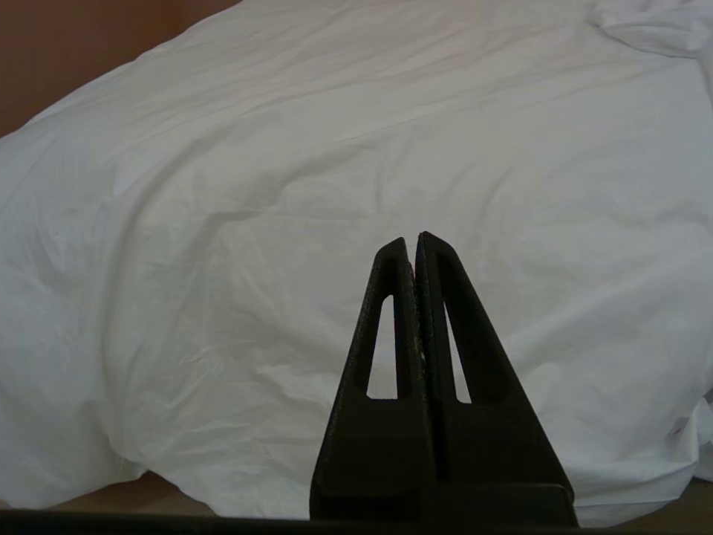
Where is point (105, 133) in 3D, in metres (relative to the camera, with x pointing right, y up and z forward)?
(-0.289, 0.155, 0.565)

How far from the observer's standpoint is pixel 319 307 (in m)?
0.458

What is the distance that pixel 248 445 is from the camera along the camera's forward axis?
1.752ft

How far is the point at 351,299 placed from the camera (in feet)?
1.472

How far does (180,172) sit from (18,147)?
9.68 inches

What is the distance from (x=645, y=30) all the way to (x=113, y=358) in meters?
0.745

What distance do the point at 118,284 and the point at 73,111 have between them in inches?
11.51

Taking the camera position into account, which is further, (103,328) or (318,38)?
(318,38)

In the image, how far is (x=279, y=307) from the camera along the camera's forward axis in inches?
18.45

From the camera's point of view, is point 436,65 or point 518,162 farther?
point 436,65

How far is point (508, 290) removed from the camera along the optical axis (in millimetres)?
424

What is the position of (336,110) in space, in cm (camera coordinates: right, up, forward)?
(-2.0, 16.9, 52.1)

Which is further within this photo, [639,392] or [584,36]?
[584,36]

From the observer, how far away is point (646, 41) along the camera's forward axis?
0.594 meters

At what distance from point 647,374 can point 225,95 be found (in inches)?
22.51

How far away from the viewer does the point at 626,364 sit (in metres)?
0.391

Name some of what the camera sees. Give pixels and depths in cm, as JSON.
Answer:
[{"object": "duvet", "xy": [340, 148], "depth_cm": 48.2}]

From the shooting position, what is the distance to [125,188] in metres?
0.503
